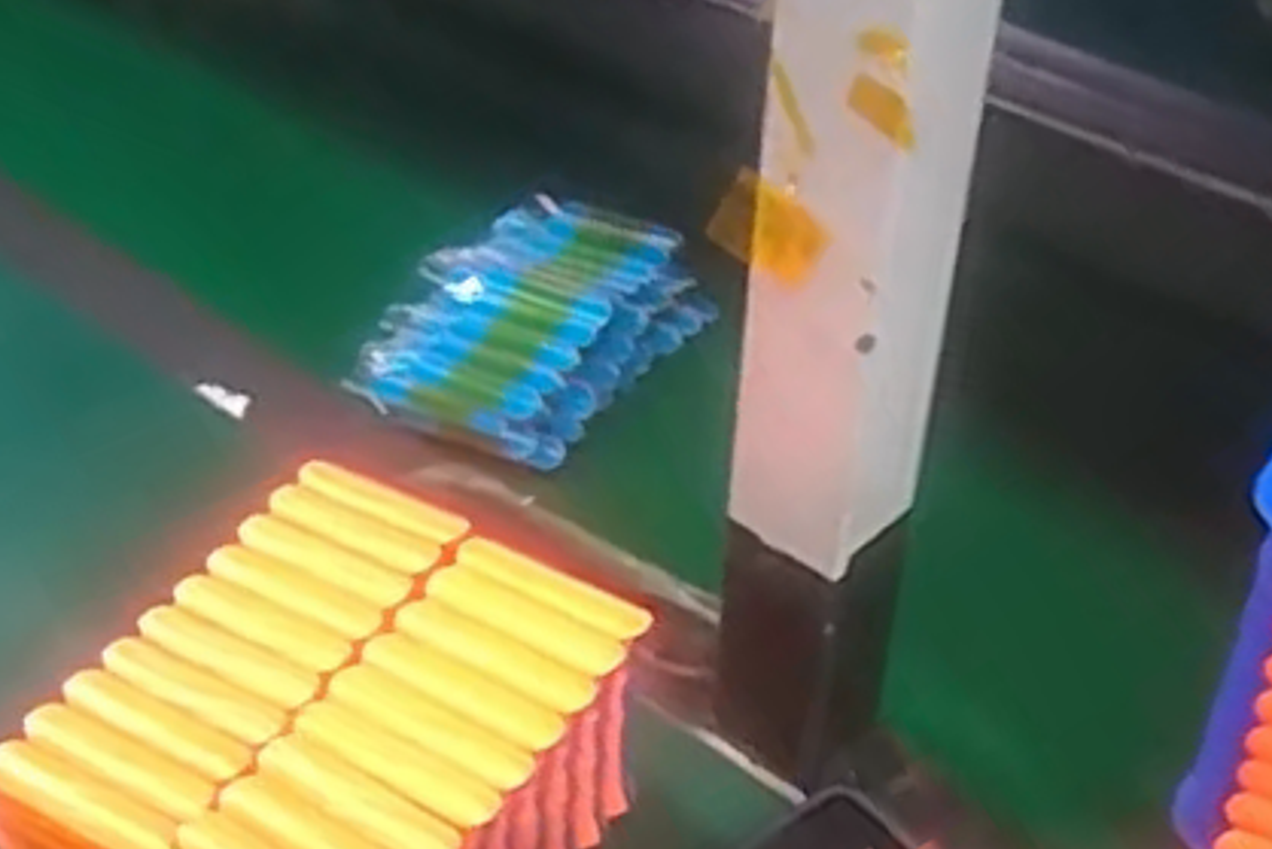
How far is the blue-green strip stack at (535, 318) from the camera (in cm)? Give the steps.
Endpoints: (412, 429), (637, 221)
Real span ≈ 13.4 cm
Span in the image = √((637 − 412)² + (429 − 221)²) = 306 px
Focal length ≈ 1710 px
Depth = focal length × real span ÷ span in the image = 1710 × 13.4 ÷ 306 = 74.9 cm
